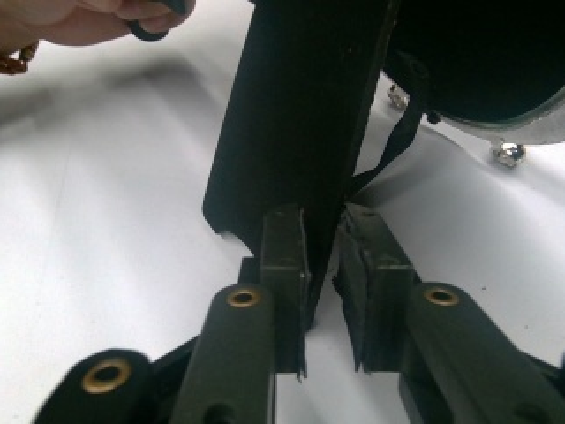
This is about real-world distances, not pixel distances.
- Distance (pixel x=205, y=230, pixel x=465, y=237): 10 cm
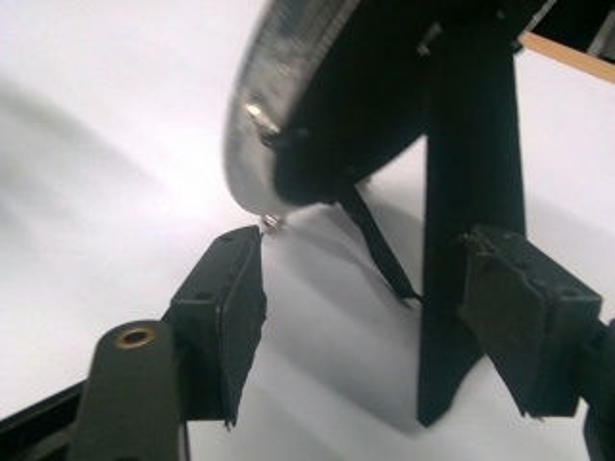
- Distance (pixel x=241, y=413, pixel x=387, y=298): 8 cm
